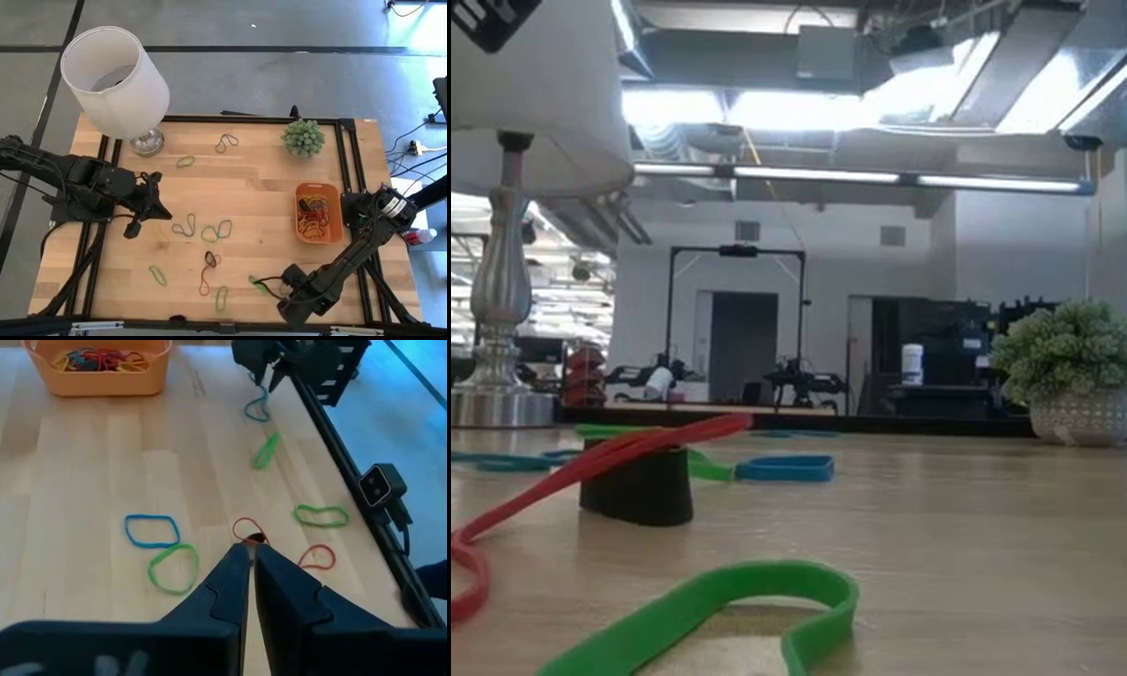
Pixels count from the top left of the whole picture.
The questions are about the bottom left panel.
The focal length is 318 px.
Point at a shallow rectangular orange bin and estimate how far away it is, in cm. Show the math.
Location: (95, 372)
Edges: (31, 359), (167, 359)
Apparent span = 167 - 31 = 136 px
Physical span ≈ 18.5 cm
Depth = focal length * physical span / apparent span = 318 * 18.5 / 136 = 43.3 cm
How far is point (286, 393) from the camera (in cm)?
56.1
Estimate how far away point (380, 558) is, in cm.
39.4
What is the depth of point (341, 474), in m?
0.472
